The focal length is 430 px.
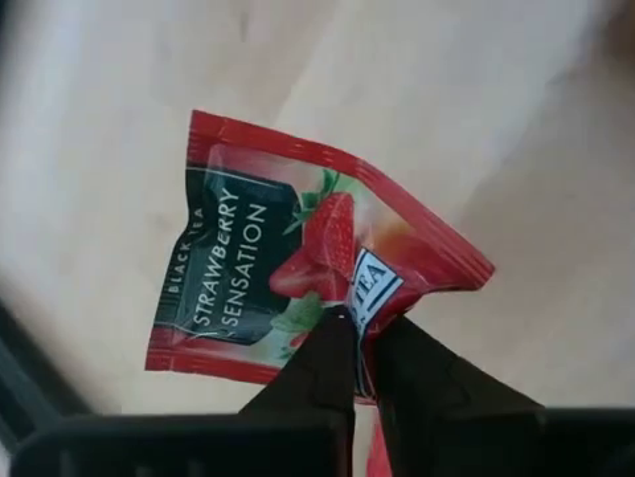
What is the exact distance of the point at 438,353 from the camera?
7.7cm

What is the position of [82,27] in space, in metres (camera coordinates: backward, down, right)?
(-0.238, -0.118, -0.132)

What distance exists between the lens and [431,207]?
0.18 metres

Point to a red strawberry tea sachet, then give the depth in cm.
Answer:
(285, 270), 10.3 cm

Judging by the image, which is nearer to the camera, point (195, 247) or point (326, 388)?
point (326, 388)

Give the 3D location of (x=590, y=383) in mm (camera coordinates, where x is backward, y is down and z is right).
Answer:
(-162, 55, 104)

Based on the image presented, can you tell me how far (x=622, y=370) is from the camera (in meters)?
0.16

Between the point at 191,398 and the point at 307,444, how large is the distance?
0.794ft

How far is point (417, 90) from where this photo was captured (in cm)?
17.0

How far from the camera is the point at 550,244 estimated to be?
0.524ft

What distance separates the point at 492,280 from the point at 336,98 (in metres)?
0.10

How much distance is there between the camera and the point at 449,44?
16.3 centimetres

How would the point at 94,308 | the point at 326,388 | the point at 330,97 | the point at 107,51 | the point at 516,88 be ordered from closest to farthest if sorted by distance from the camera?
the point at 326,388, the point at 516,88, the point at 330,97, the point at 107,51, the point at 94,308

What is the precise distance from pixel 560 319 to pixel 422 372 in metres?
0.12

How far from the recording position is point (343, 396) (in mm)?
62

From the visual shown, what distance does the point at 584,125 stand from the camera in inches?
5.86

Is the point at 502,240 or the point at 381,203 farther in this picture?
the point at 502,240

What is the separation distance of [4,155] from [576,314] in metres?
0.34
